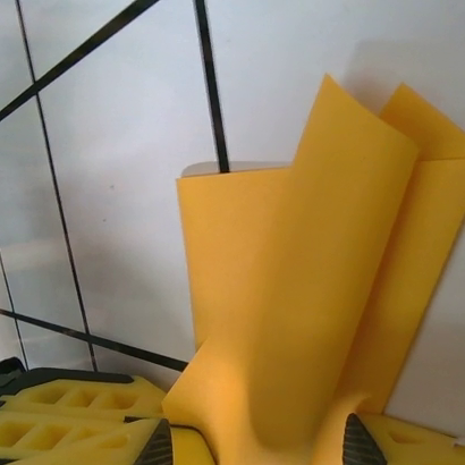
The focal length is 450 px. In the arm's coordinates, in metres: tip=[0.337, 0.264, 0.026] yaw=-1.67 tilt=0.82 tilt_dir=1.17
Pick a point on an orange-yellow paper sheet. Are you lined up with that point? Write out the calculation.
Orange-yellow paper sheet: at (288, 244)
Where the gripper would land if lowered vertically: (280, 427)
Error right in the picture ~ 0.001 m
Error up in the picture ~ 0.040 m
Picture right, in the arm's axes = (cos(yaw), sin(yaw)) = (cos(-1.67), sin(-1.67)) = (-0.099, -0.995)
Picture up, in the arm's axes = (-sin(yaw), cos(yaw)) = (0.995, -0.099)
Move = error right * picture right + error up * picture up = 0.001 * (-0.099, -0.995) + 0.040 * (0.995, -0.099) = (0.040, -0.005) m
Goal = tip + move = (0.337, 0.264) + (0.040, -0.005) = (0.377, 0.259) m
Distance to move = sqrt(0.040**2 + (-0.005)**2) = 0.040 m
Lined up (within 0.02 m)? 0.040 >= 0.02, so no
